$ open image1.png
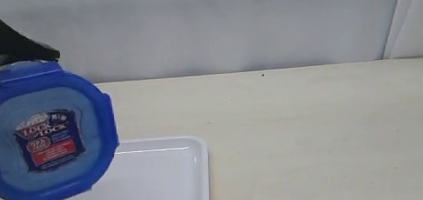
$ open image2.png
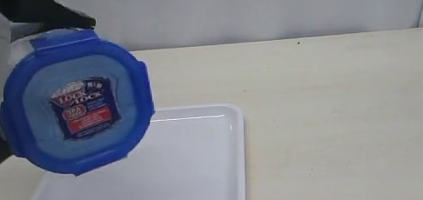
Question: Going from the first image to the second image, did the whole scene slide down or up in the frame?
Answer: up

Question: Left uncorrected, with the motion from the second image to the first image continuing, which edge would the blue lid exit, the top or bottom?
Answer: bottom

